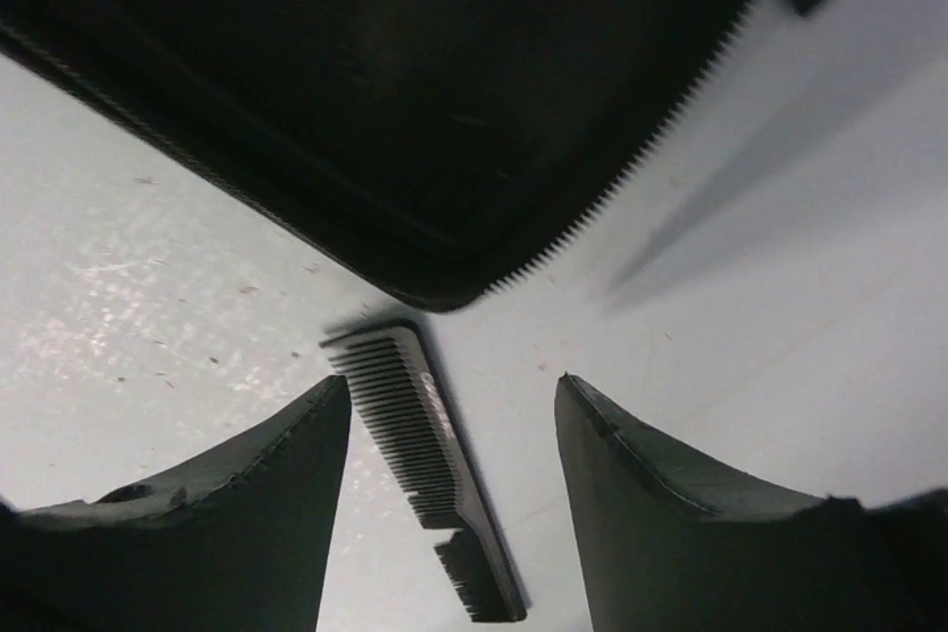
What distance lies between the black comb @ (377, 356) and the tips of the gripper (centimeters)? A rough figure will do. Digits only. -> 3
